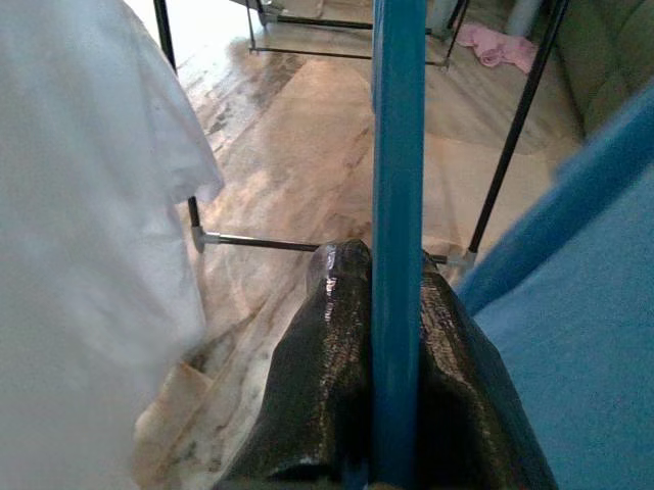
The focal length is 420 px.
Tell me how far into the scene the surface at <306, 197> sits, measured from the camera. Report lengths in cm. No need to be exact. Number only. 114
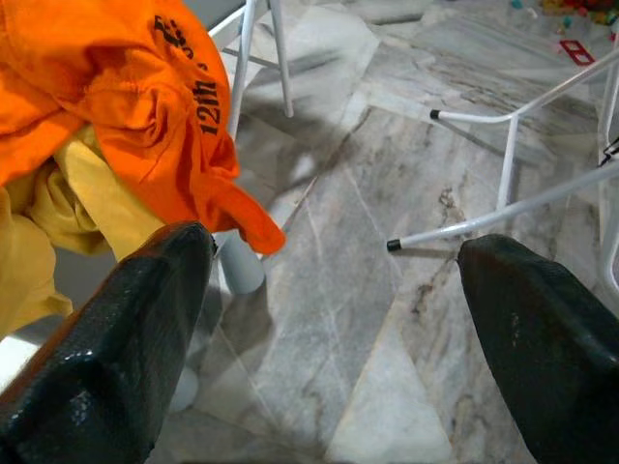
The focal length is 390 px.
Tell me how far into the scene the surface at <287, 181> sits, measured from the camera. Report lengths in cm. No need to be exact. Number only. 102
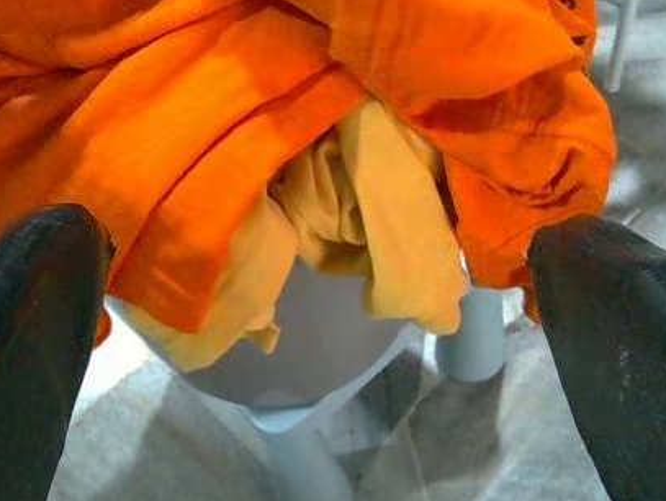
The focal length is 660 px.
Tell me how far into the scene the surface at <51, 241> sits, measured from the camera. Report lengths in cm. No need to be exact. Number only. 8
